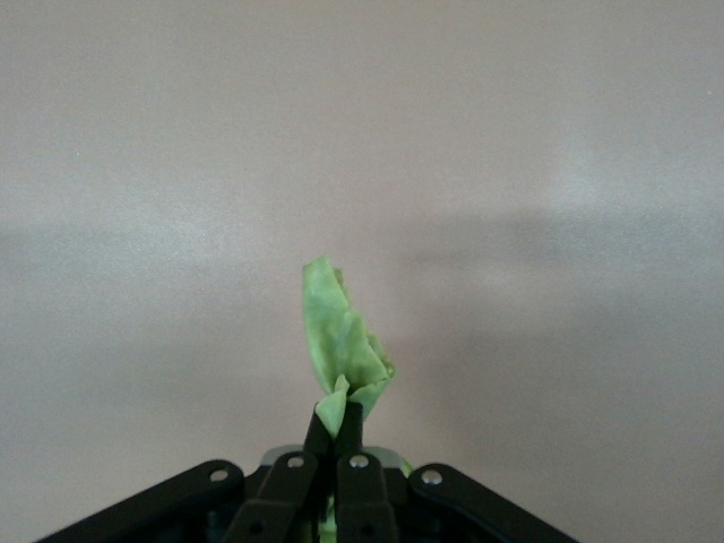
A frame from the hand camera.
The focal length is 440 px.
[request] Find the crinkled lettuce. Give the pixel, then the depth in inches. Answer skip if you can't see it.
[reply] column 338, row 347, 6.2in
